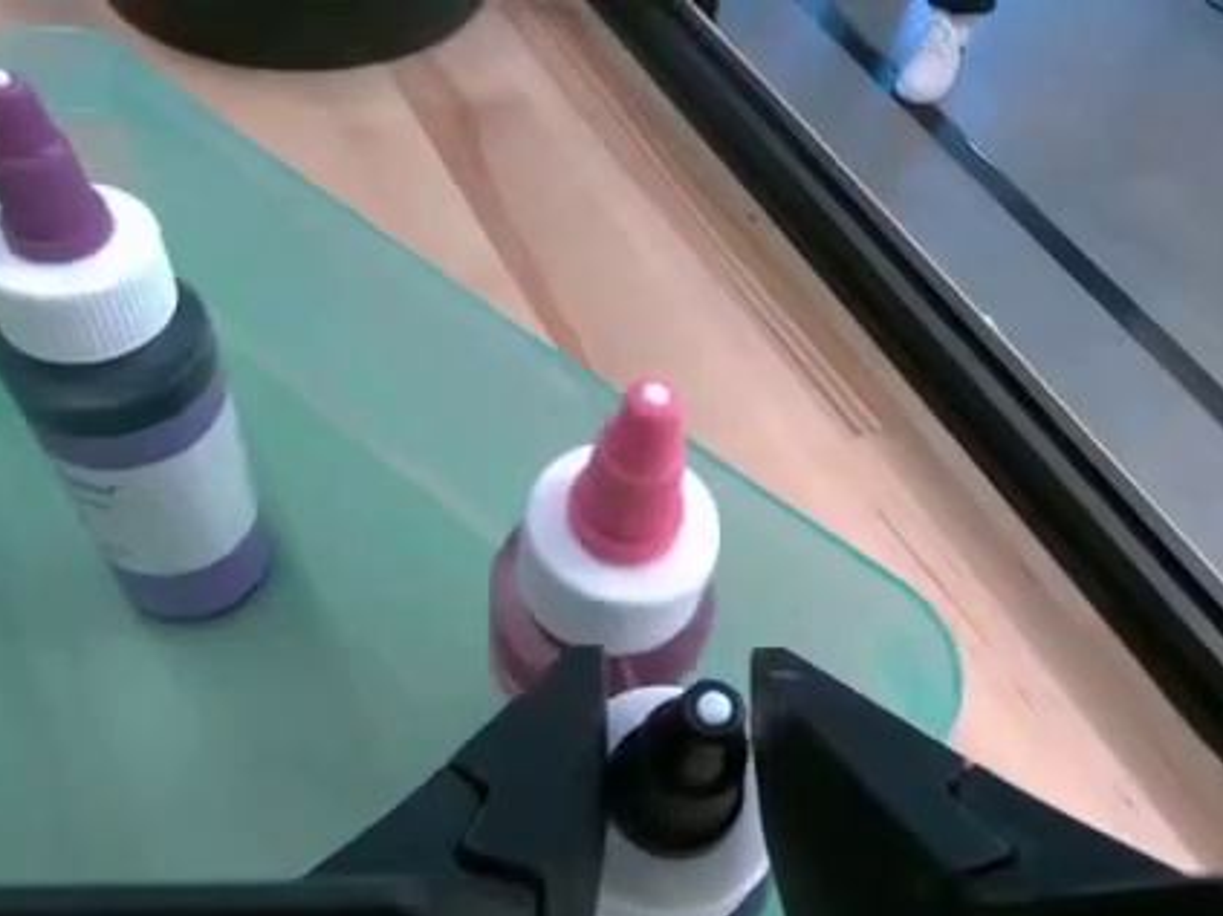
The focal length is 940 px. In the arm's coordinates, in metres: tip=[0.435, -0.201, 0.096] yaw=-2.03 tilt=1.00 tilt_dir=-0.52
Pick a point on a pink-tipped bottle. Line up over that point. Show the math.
Pink-tipped bottle: at (611, 550)
Spot straight below the gripper: (685, 685)
Gap right in the picture ~ -0.009 m
Gap up in the picture ~ 0.018 m
Picture right, in the arm's axes = (cos(yaw), sin(yaw)) = (cos(-2.03), sin(-2.03)) = (-0.443, -0.896)
Picture up, in the arm's axes = (-sin(yaw), cos(yaw)) = (0.896, -0.443)
Move = gap right * picture right + gap up * picture up = -0.009 * (-0.443, -0.896) + 0.018 * (0.896, -0.443) = (0.020, 0.000) m
Goal = tip + move = (0.435, -0.201) + (0.020, 0.000) = (0.455, -0.201) m
Length of the move = sqrt(0.020**2 + 0.000**2) = 0.02000 m
Lined up before the move (within 0.02 m)? 0.02000 >= 0.02, so no
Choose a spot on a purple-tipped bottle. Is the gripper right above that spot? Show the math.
Purple-tipped bottle: at (105, 377)
Spot straight below the gripper: (685, 685)
Gap right in the picture ~ -0.088 m
Gap up in the picture ~ 0.058 m
Picture right, in the arm's axes = (cos(yaw), sin(yaw)) = (cos(-2.03), sin(-2.03)) = (-0.443, -0.896)
Picture up, in the arm's axes = (-sin(yaw), cos(yaw)) = (0.896, -0.443)
Move = gap right * picture right + gap up * picture up = -0.088 * (-0.443, -0.896) + 0.058 * (0.896, -0.443) = (0.091, 0.053) m
Goal = tip + move = (0.435, -0.201) + (0.091, 0.053) = (0.526, -0.148) m
Length of the move = sqrt(0.091**2 + 0.053**2) = 0.105 m
Lined up (within 0.02 m)? 0.105 >= 0.02, so no
